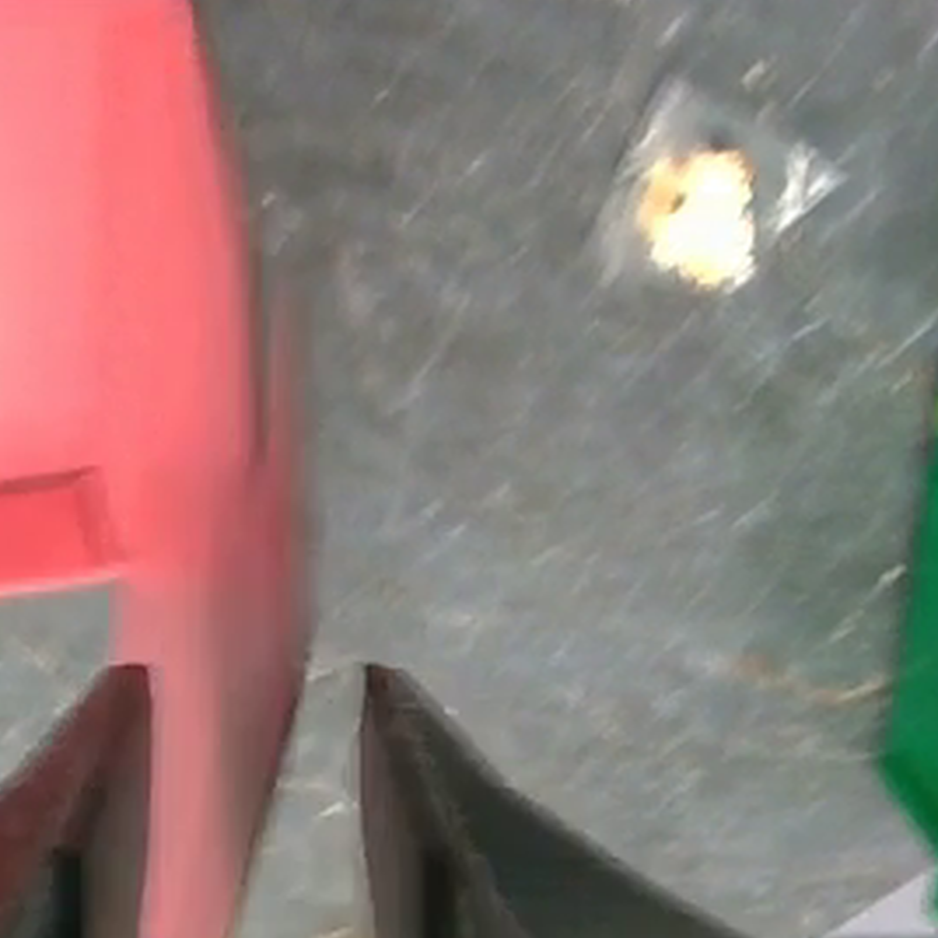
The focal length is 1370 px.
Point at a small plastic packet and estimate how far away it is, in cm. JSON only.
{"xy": [708, 187], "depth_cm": 28.6}
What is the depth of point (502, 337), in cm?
30.2
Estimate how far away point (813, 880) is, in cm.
55.7
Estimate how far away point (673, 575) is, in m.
0.382
